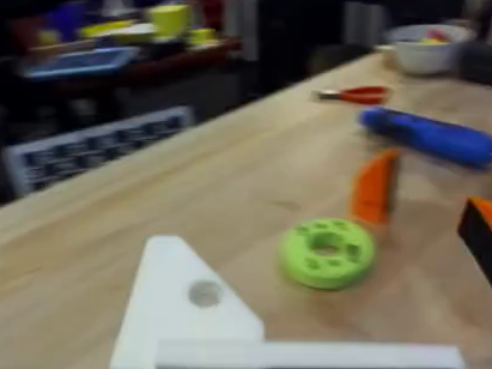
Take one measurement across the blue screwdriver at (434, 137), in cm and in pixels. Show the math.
True size: about 4.4 cm
Opposite edges: (430, 153), (439, 121)
Apparent size = sqrt((439 - 430)^2 + (153 - 121)^2) = 33 px
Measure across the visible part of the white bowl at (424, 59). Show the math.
True size: about 12.9 cm
Opposite edges: (389, 52), (460, 47)
Apparent size = sqrt((460 - 389)^2 + (52 - 47)^2) = 71 px
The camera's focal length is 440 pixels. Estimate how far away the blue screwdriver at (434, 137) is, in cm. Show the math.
Distance = focal length * true size / apparent size = 440 * 4.4 / 33 = 58.7 cm
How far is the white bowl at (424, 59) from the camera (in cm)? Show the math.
Distance = focal length * true size / apparent size = 440 * 12.9 / 71 = 79.9 cm
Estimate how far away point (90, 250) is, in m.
0.490
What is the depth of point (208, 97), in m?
3.453
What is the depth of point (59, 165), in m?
1.573
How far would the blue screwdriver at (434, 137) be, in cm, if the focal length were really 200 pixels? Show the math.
Distance = focal length * true size / apparent size = 200 * 4.4 / 33 = 26.7 cm
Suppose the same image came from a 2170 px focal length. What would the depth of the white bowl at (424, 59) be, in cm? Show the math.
Distance = focal length * true size / apparent size = 2170 * 12.9 / 71 = 394.3 cm
